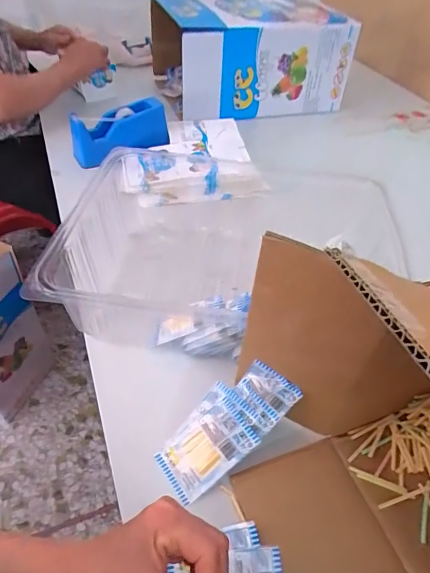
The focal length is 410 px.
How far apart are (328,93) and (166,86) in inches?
17.45

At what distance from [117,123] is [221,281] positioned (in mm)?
414

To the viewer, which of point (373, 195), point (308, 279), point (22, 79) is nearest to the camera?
point (308, 279)

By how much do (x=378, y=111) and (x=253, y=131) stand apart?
39.3cm

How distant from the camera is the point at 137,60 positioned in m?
1.217

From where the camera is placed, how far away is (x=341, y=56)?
1055mm

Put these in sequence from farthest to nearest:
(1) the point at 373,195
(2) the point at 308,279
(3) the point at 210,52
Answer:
(3) the point at 210,52 > (1) the point at 373,195 > (2) the point at 308,279

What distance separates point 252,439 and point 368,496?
0.442 ft

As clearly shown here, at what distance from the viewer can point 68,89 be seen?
0.906 metres

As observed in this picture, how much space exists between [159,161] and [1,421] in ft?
2.757

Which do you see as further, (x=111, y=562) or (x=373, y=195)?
(x=373, y=195)

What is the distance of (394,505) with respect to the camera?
0.419m

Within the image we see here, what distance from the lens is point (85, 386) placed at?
46.87 inches

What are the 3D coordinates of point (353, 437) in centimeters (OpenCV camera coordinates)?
(16.2, 17.7, 47.3)

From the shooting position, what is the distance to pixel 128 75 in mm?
1089

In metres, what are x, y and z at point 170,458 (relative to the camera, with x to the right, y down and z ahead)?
(-0.050, 0.192, 0.452)

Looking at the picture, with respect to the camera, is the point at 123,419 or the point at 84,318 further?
the point at 123,419

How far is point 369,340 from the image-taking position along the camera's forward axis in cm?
35.8

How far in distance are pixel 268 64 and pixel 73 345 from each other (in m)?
0.975

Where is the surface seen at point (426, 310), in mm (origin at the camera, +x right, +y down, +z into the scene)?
(133, 15, 253)

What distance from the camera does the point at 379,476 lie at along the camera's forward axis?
44.3 cm

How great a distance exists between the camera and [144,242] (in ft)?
2.322

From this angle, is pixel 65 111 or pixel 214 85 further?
pixel 214 85
